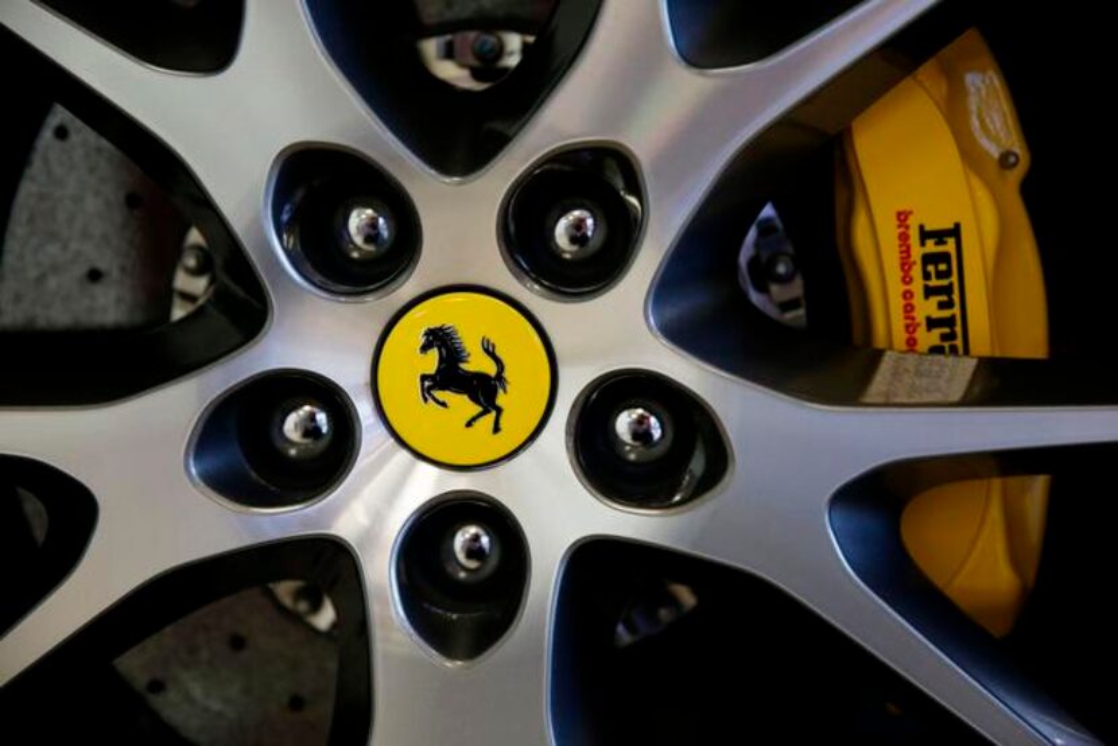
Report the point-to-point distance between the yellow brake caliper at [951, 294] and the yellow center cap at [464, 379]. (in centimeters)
19.2

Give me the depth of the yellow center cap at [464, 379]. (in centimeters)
84.8

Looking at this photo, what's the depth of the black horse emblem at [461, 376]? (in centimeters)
84.8

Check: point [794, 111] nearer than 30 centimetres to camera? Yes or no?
No

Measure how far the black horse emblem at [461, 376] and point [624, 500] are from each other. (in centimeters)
7.7

